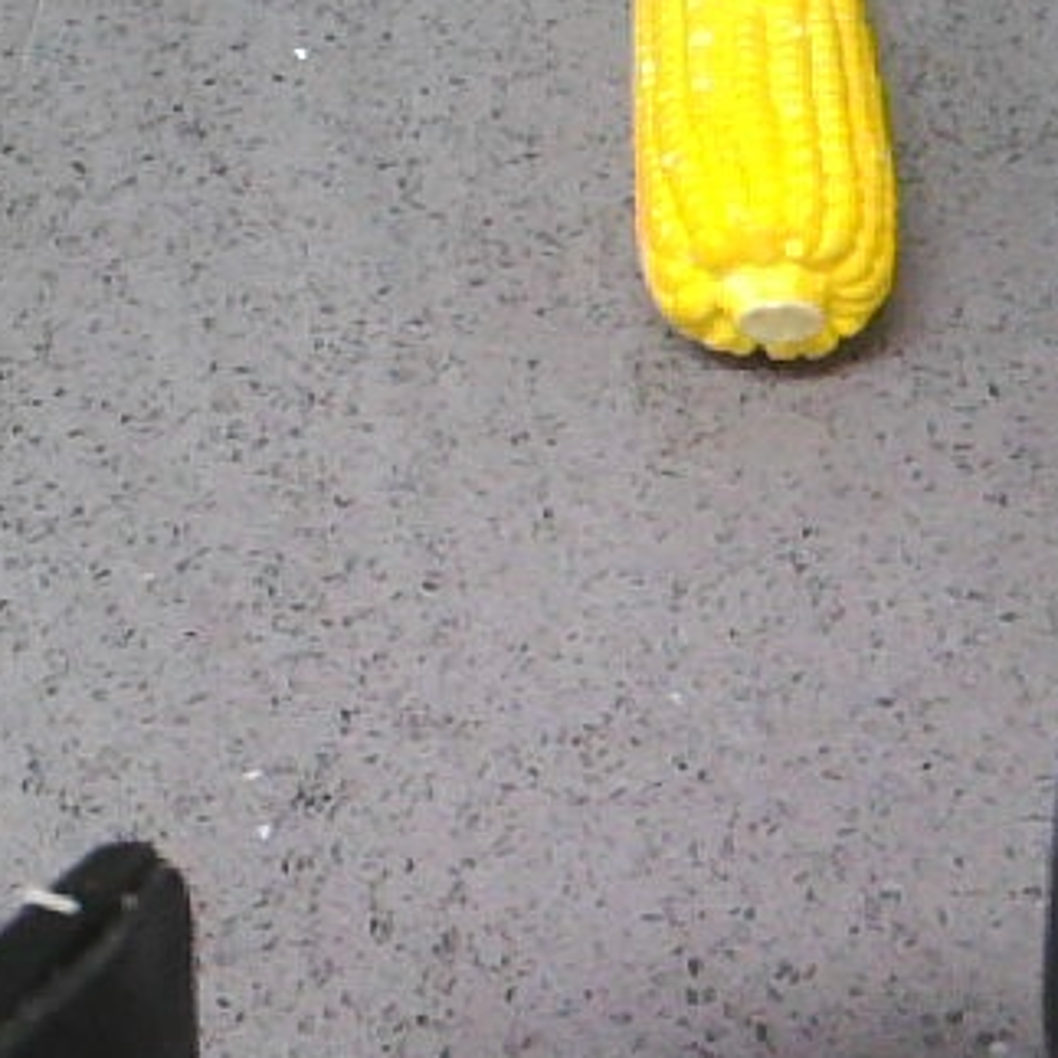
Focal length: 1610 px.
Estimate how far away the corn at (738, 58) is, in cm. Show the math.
Physical size ~ 4.9 cm
Edge pixels: (632, 61), (871, 55)
Apparent size = sqrt((871 - 632)**2 + (61 - 55)**2) = 239 px
Distance = focal length * physical size / apparent size = 1610 * 4.9 / 239 = 33.0 cm
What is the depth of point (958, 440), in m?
0.327
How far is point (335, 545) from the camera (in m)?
0.312
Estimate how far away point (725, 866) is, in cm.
28.0
